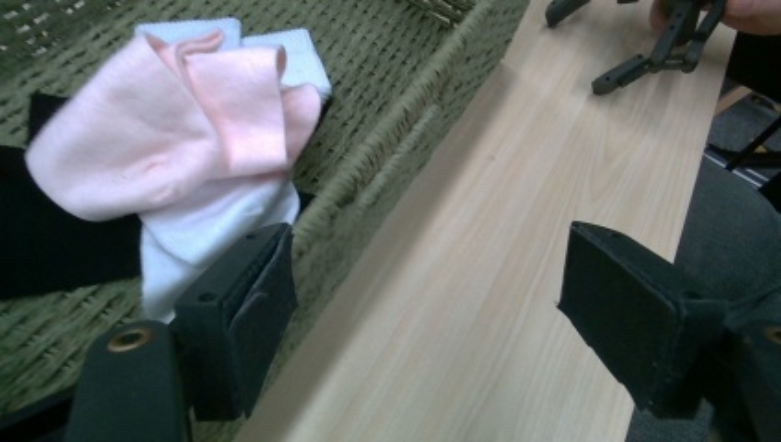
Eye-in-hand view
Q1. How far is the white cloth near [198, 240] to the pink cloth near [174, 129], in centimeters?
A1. 5.6 cm

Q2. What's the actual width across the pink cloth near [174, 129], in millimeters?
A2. 75 mm

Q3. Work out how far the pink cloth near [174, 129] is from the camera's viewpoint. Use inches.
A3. 7.6 in

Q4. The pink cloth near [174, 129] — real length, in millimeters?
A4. 122 mm

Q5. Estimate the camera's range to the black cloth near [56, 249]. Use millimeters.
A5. 203 mm

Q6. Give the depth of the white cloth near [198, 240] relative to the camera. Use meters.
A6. 0.184 m

